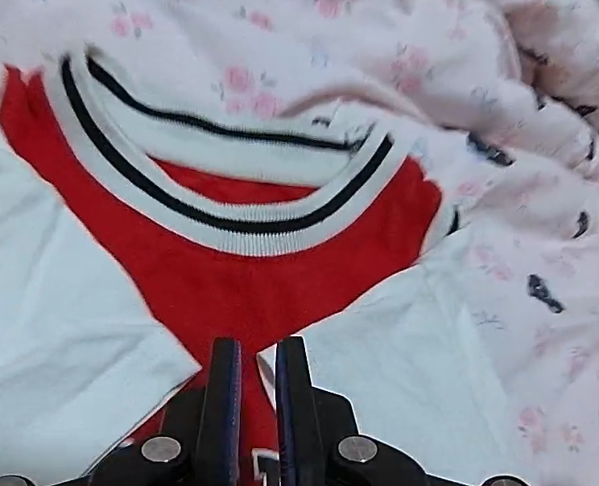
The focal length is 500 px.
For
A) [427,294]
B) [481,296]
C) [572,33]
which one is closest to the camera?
[427,294]

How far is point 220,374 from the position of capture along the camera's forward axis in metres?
0.10

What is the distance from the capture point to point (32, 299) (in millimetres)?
122

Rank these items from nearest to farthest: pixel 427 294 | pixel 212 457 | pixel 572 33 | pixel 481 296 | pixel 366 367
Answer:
pixel 212 457, pixel 366 367, pixel 427 294, pixel 481 296, pixel 572 33

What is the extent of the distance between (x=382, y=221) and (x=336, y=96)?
0.217 feet

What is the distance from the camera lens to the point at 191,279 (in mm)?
158

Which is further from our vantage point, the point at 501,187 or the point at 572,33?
the point at 572,33

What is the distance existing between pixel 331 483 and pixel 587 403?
0.26 meters

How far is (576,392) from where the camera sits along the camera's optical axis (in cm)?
26.2

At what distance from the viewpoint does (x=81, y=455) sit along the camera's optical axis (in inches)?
4.24

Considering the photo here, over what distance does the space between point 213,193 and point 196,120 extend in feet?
0.12

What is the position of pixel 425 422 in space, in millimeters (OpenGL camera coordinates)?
(49, -69, -177)

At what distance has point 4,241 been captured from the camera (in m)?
0.12

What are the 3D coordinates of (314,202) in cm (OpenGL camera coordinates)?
(0.6, 1.6, -19.8)

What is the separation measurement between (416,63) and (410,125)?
36 mm

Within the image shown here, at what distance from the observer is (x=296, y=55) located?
218mm

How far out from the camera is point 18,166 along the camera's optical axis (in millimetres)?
135

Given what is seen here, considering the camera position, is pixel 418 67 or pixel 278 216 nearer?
pixel 278 216

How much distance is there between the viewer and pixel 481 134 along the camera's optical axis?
11.55 inches

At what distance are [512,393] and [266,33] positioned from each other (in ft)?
0.71

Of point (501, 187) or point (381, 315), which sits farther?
point (501, 187)

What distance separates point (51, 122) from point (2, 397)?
99mm

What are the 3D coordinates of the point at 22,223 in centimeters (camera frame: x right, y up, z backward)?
(-8.1, 0.5, -13.0)
